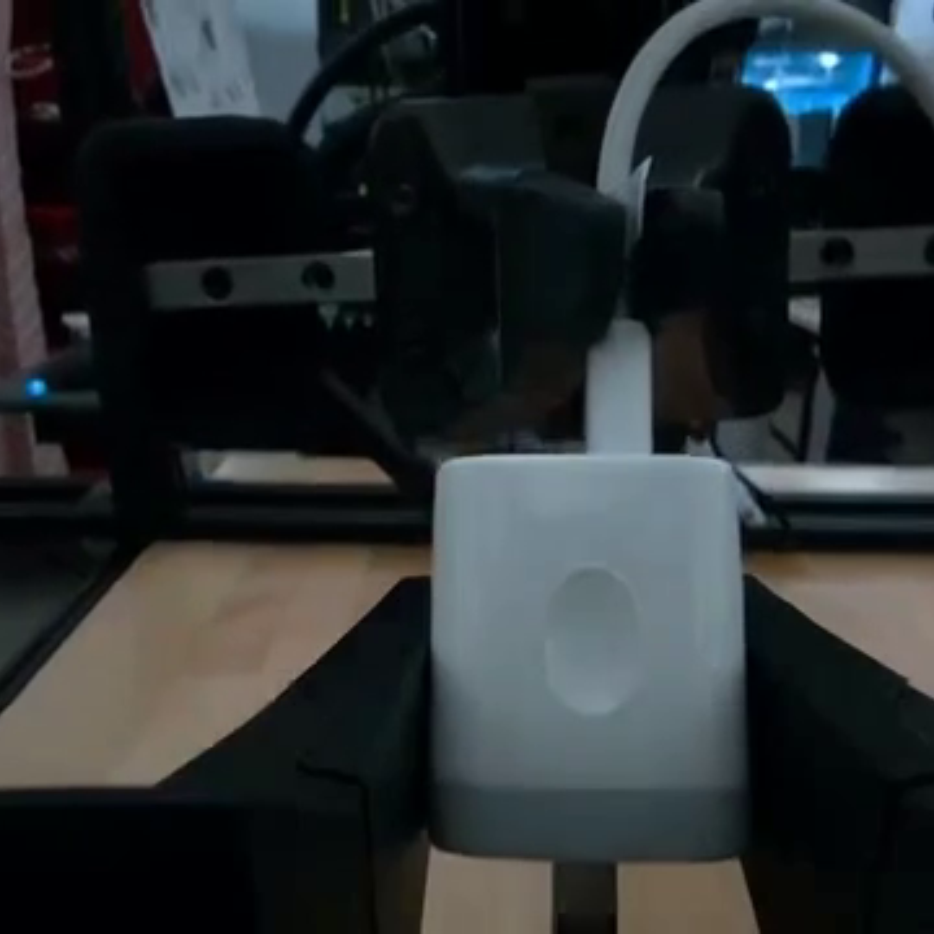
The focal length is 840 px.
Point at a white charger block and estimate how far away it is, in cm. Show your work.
Pixel: (590, 670)
Edge pixels: (590, 455), (590, 860)
Size in pixels = 860 - 455 = 405 px
Real size ~ 3.9 cm
Distance from the camera = focal length * real size / size in pixels = 840 * 3.9 / 405 = 8.1 cm
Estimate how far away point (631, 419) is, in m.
0.10
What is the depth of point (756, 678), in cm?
8.2
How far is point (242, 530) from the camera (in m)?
0.64
